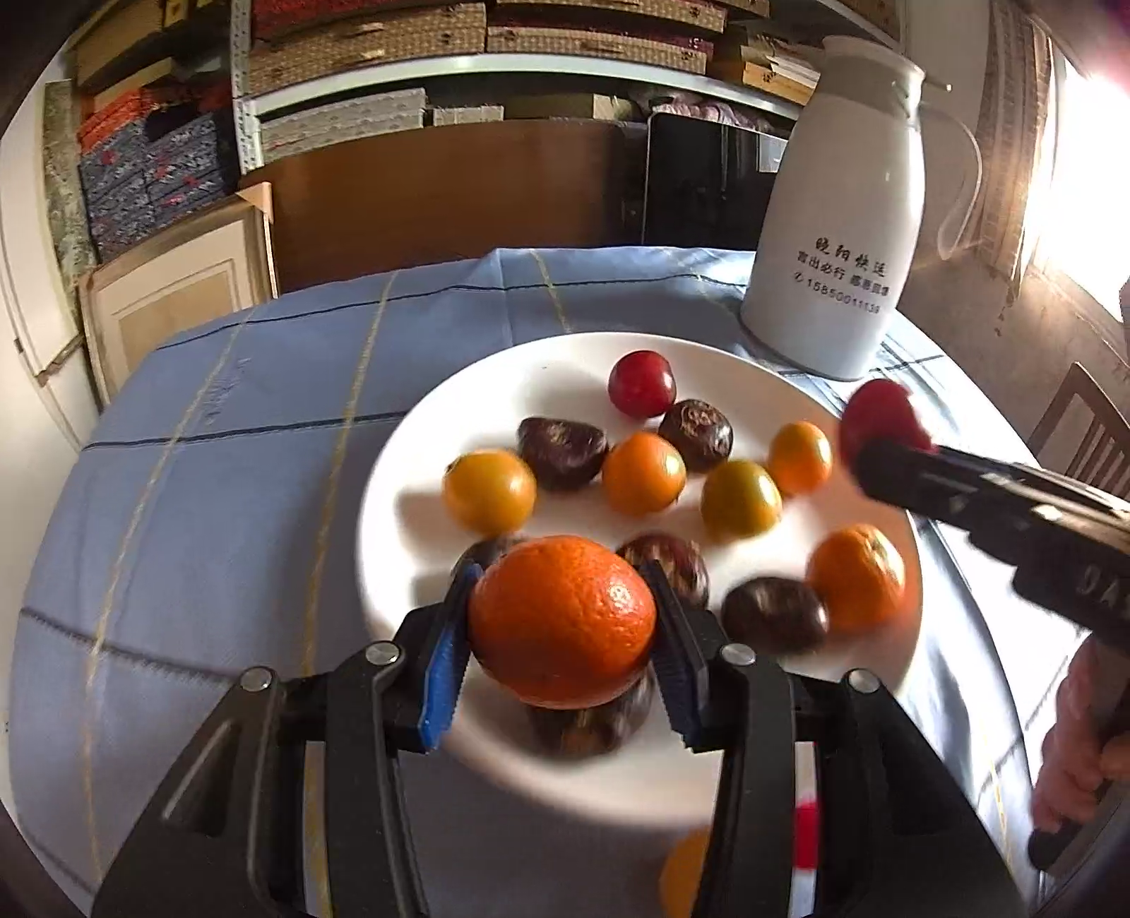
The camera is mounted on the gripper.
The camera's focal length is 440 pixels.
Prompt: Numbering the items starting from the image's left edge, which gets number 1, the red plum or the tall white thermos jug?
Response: the red plum

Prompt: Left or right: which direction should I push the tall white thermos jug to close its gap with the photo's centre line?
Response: left

